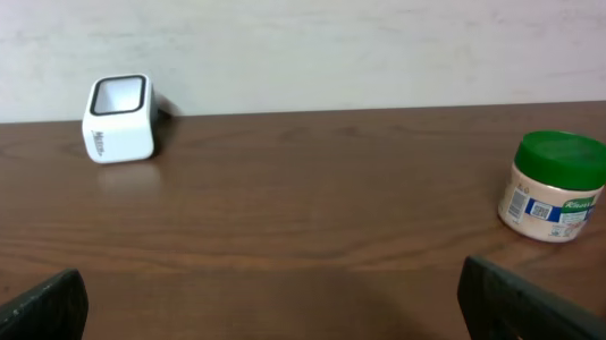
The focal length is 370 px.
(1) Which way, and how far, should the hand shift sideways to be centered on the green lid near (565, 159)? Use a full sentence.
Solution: Measured sideways from the fingers, the position of the green lid near (565, 159) is 246 millimeters right.
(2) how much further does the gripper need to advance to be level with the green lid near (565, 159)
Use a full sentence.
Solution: The along-axis distance from the fingertips to the green lid near (565, 159) works out to 204 millimeters.
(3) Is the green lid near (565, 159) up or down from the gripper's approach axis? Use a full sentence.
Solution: In the gripper's own frame, the vertical direction toward the green lid near (565, 159) is down.
